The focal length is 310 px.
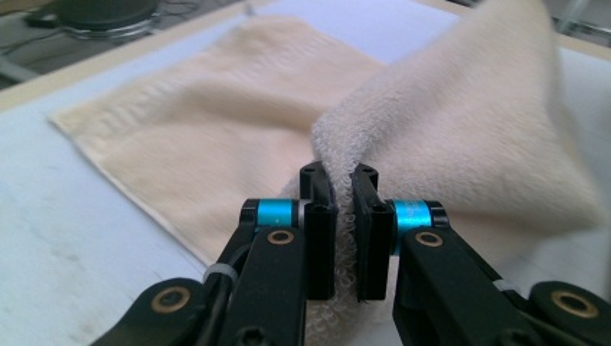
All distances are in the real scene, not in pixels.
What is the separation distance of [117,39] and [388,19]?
0.882 m

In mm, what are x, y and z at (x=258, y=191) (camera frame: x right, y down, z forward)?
(-39, 15, 258)

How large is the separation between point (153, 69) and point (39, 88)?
4.79 inches

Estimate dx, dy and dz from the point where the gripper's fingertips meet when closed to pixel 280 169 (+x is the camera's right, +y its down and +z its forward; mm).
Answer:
(-32, -11, 161)

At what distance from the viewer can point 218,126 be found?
310 millimetres

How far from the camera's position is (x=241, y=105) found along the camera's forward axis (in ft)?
0.987

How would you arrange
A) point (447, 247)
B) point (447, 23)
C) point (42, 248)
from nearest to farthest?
point (447, 247) < point (42, 248) < point (447, 23)

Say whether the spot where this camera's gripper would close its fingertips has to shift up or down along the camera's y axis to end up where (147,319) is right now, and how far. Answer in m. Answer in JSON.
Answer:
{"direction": "down", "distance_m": 0.017}

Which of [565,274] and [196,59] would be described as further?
[196,59]

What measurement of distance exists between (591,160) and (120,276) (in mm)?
414

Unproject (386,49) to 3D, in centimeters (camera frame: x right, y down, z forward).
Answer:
(11.0, -16.7, 42.2)

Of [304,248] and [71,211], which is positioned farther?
[71,211]

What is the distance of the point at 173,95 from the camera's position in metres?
0.327

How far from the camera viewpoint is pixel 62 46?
5.203 feet

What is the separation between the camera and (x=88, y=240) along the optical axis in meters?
0.224

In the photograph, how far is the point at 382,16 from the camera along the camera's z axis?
49.3 cm

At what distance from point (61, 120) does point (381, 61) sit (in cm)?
36.5

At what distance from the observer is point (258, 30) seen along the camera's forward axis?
44.4cm

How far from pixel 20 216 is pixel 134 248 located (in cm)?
9.7

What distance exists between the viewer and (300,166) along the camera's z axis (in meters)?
0.278

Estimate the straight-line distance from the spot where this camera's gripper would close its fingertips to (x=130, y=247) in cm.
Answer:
17.8

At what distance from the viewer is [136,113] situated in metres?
0.318

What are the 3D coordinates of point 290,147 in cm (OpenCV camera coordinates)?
(-1.4, -2.4, 29.3)

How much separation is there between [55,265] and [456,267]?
0.832 feet

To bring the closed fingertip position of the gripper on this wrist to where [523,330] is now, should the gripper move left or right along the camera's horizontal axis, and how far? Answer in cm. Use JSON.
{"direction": "right", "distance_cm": 2.3}

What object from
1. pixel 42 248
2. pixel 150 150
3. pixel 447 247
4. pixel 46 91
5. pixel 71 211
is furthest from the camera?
pixel 46 91

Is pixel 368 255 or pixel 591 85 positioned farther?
pixel 591 85
